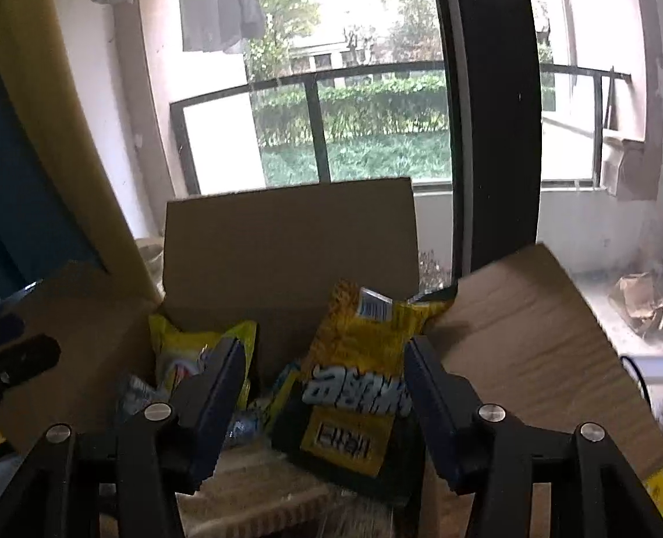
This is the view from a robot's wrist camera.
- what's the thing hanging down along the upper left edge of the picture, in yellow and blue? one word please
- curtain
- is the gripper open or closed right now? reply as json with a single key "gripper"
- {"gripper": "open"}
- checking depth order, the yellow-green snack bag at <364, 392> or the spot at pixel <97, 11> nearer the camera?
- The yellow-green snack bag at <364, 392>.
- Looking at this photo, what's the depth of the spot at pixel <516, 75>?
- 225 millimeters.
- What's the depth of the spot at pixel <358, 378> in this frame?
- 243 millimeters.
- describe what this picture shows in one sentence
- black gripper fingers reach toward an open cardboard box holding yellow snack bags and other packages, in front of a glass door or window looking out on a railing and greenery.
